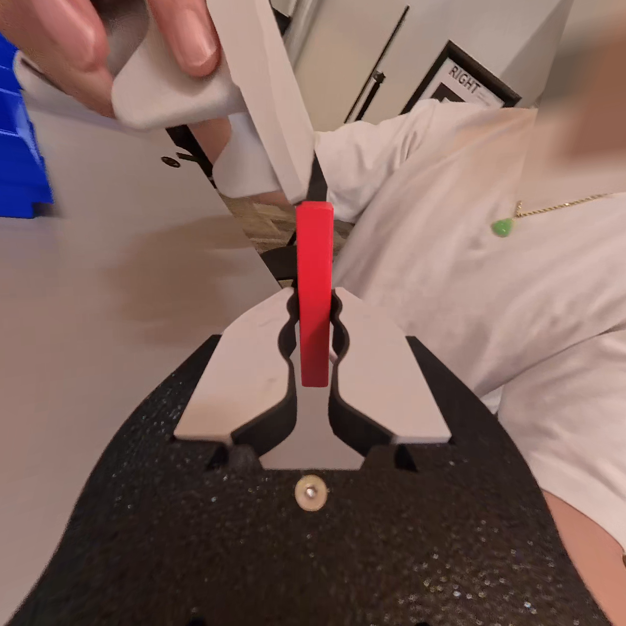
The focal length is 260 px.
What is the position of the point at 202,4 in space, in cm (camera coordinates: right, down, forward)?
(-3.0, -8.5, 7.2)

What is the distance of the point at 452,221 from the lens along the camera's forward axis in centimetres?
35.2

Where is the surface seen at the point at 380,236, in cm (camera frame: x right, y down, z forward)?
(10.6, -11.9, 41.0)

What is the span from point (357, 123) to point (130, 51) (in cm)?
39.2

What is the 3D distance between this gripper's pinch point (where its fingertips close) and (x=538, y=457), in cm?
27.5

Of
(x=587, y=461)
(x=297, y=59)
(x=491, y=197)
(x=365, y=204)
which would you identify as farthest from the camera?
(x=297, y=59)

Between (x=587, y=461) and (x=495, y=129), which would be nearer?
(x=587, y=461)

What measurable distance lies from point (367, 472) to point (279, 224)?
222.8cm

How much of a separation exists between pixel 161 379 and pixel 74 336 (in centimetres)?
8.9

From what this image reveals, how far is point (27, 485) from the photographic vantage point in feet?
0.604

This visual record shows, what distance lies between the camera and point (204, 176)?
567 millimetres

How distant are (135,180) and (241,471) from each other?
54.8 cm

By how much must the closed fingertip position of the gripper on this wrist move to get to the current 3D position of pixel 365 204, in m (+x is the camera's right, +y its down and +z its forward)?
(0.089, -0.172, 0.298)

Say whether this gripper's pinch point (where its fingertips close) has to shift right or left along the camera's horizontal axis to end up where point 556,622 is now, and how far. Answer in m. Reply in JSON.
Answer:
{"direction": "right", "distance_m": 0.034}

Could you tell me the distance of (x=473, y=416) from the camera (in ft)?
0.219

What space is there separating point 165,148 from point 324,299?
0.647m

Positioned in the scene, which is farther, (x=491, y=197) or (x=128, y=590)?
(x=491, y=197)

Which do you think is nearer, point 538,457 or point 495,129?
point 538,457

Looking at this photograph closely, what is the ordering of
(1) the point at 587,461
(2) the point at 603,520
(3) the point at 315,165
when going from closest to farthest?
1. (3) the point at 315,165
2. (2) the point at 603,520
3. (1) the point at 587,461

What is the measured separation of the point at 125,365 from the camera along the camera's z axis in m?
0.262

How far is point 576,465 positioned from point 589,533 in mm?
48

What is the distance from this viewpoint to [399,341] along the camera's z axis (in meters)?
0.091

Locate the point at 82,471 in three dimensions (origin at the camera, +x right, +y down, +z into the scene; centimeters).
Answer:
(-17.7, 12.2, 20.2)

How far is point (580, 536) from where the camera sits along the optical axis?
199 mm

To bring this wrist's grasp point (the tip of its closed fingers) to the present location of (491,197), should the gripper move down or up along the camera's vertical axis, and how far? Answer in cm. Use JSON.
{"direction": "up", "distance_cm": 13.8}

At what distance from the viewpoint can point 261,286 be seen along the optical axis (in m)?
0.440

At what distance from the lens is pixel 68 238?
317 mm
